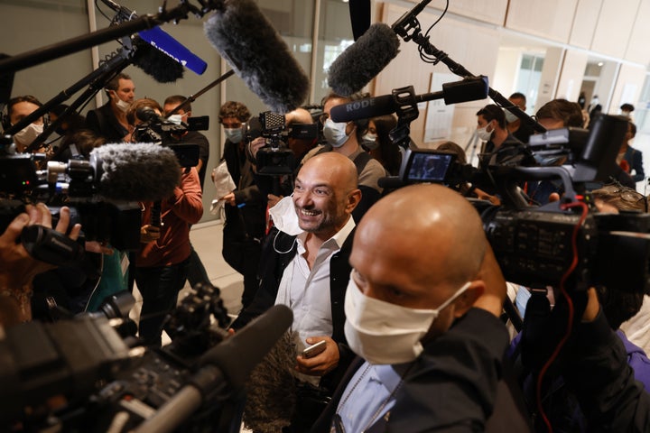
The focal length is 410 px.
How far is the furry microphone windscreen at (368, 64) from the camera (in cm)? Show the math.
Opposite edges: (331, 90), (394, 31)
Real span ≈ 28.8 cm
Apparent span = √((394 - 331)² + (90 - 31)²) = 86 px
Depth = focal length × real span / apparent span = 410 × 28.8 / 86 = 137.3 cm
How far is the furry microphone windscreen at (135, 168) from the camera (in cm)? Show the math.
Opposite edges: (94, 170), (181, 168)
Real span ≈ 19.5 cm
Apparent span = √((181 - 94)² + (170 - 168)²) = 87 px
Depth = focal length × real span / apparent span = 410 × 19.5 / 87 = 91.9 cm
